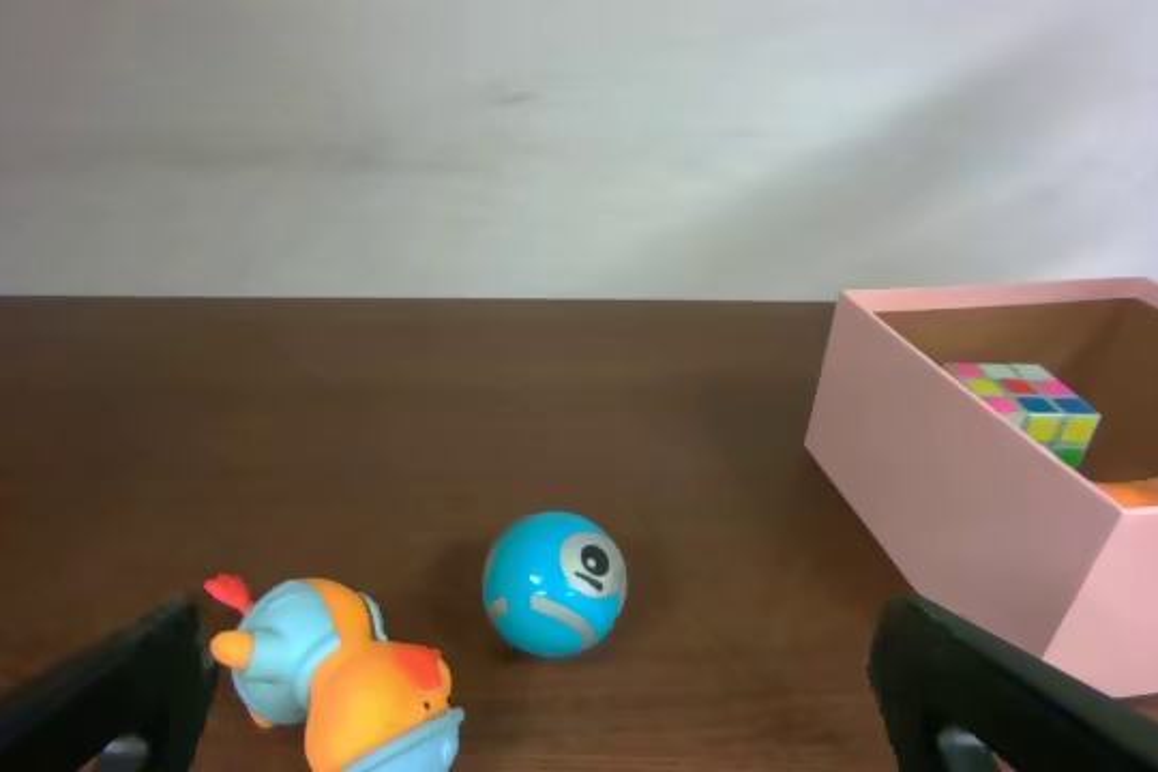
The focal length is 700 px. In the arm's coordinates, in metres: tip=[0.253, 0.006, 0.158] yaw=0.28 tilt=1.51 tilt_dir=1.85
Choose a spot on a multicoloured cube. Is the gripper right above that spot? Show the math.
Multicoloured cube: pixel (1021, 389)
Where the gripper would land: below the picture
Error right in the picture ≈ 0.255 m
Error up in the picture ≈ 0.258 m
Picture right, in the arm's axes = (cos(yaw), sin(yaw)) = (cos(0.28), sin(0.28)) = (0.961, 0.276)
Picture up, in the arm's axes = (-sin(yaw), cos(yaw)) = (-0.276, 0.961)
Move = error right * picture right + error up * picture up = 0.255 * (0.961, 0.276) + 0.258 * (-0.276, 0.961) = (0.174, 0.318) m
Goal = tip + move = (0.253, 0.006) + (0.174, 0.318) = (0.427, 0.324) m
Distance to move = sqrt(0.174^2 + 0.318^2) = 0.362 m
Lined up (within 0.02 m)? 0.362 >= 0.02, so no
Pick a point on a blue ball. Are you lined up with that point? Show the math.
Blue ball: pixel (554, 590)
Where the gripper would land: below the picture
Error right in the picture ≈ 0.004 m
Error up in the picture ≈ 0.122 m
Picture right, in the arm's axes = (cos(yaw), sin(yaw)) = (cos(0.28), sin(0.28)) = (0.961, 0.276)
Picture up, in the arm's axes = (-sin(yaw), cos(yaw)) = (-0.276, 0.961)
Move = error right * picture right + error up * picture up = 0.004 * (0.961, 0.276) + 0.122 * (-0.276, 0.961) = (-0.030, 0.118) m
Goal = tip + move = (0.253, 0.006) + (-0.030, 0.118) = (0.223, 0.124) m
Distance to move = sqrt((-0.030)^2 + 0.118^2) = 0.122 m
Lined up (within 0.02 m)? 0.122 >= 0.02, so no
